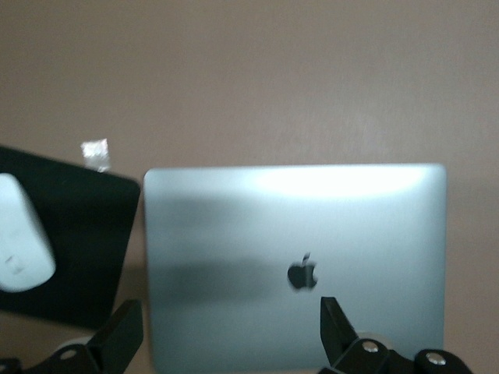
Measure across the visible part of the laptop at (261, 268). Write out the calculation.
Actual size: about 30.3 cm
Edge pixels: (148, 271), (444, 265)
Size in the image = sqrt((444 - 148)^2 + (271 - 265)^2) = 296 px
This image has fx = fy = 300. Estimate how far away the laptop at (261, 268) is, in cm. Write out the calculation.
Distance = focal length * actual size / size in the image = 300 * 30.3 / 296 = 30.7 cm
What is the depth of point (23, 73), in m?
0.288
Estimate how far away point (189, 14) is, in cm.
29.3
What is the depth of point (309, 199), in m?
0.302
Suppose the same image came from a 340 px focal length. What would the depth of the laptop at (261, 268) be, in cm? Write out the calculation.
Distance = focal length * actual size / size in the image = 340 * 30.3 / 296 = 34.8 cm
